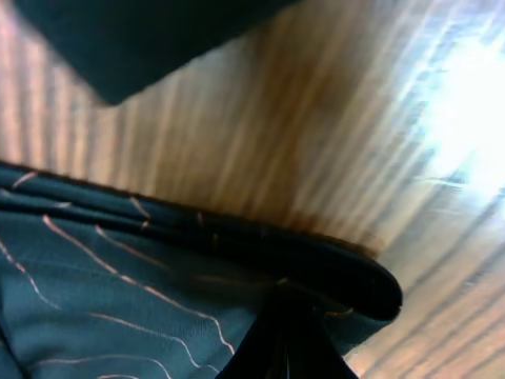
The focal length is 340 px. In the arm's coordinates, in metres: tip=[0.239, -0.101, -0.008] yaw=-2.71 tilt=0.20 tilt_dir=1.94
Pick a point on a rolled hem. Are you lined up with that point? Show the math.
Rolled hem: at (334, 275)
Where the gripper would land: (286, 306)
Error right in the picture ≈ 0.012 m
Error up in the picture ≈ 0.016 m
Picture right, in the arm's axes = (cos(yaw), sin(yaw)) = (cos(-2.71), sin(-2.71)) = (-0.908, -0.418)
Picture up, in the arm's axes = (-sin(yaw), cos(yaw)) = (0.418, -0.908)
Move = error right × picture right + error up × picture up = 0.012 × (-0.908, -0.418) + 0.016 × (0.418, -0.908) = (-0.004, -0.020) m
Goal = tip + move = (0.239, -0.101) + (-0.004, -0.020) = (0.235, -0.121) m
Length of the move = √((-0.004)² + (-0.020)²) = 0.02040 m
Lined up (within 0.02 m)? 0.02040 ≥ 0.02, so no
